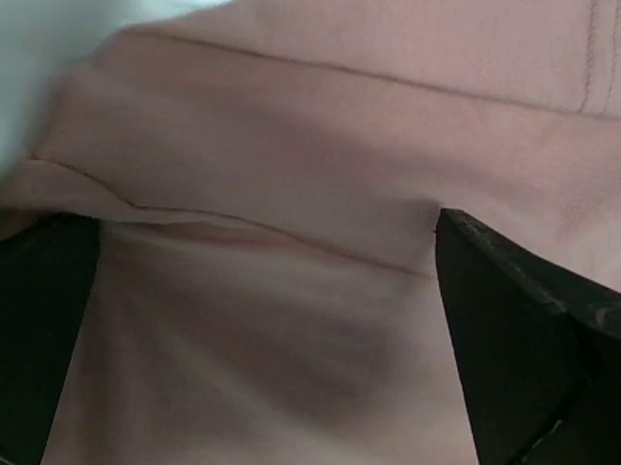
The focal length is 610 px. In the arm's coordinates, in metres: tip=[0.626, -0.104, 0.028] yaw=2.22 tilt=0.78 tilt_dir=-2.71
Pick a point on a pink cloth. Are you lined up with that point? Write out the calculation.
Pink cloth: pixel (561, 66)
Going straight down, the gripper lands at: (260, 219)
Offset right in the picture ≈ 0.082 m
Offset up in the picture ≈ 0.037 m
Picture right, in the arm's axes = (cos(yaw), sin(yaw)) = (cos(2.22), sin(2.22)) = (-0.605, 0.797)
Picture up, in the arm's axes = (-sin(yaw), cos(yaw)) = (-0.797, -0.605)
Move = offset right × picture right + offset up × picture up = 0.082 × (-0.605, 0.797) + 0.037 × (-0.797, -0.605) = (-0.079, 0.043) m
Target = tip + move = (0.626, -0.104) + (-0.079, 0.043) = (0.547, -0.061) m
Distance to move = √((-0.079)² + 0.043²) = 0.090 m
Lined up (within 0.02 m)? 0.090 ≥ 0.02, so no
